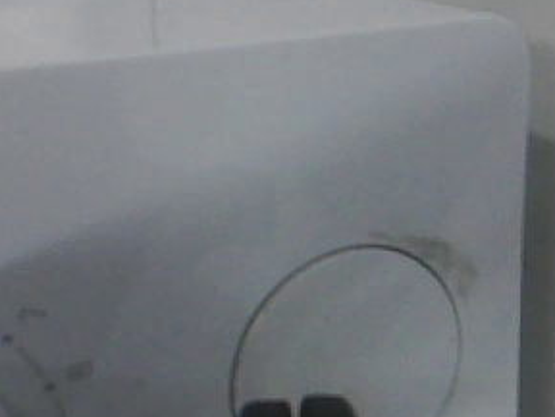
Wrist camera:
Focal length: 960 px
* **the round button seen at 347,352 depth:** 5 inches
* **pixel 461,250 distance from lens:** 5 inches
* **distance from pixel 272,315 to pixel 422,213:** 1 inch
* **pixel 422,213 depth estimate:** 5 inches
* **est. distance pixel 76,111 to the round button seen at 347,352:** 2 inches
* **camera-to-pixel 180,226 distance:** 5 inches
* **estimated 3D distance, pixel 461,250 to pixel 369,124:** 1 inch
